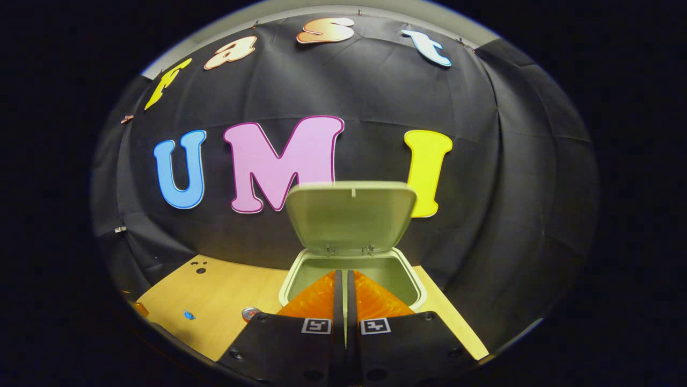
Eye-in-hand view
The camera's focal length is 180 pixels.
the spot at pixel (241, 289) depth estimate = 471 millimetres
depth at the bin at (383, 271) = 318 millimetres
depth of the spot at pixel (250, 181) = 442 millimetres
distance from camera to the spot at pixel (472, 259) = 506 millimetres
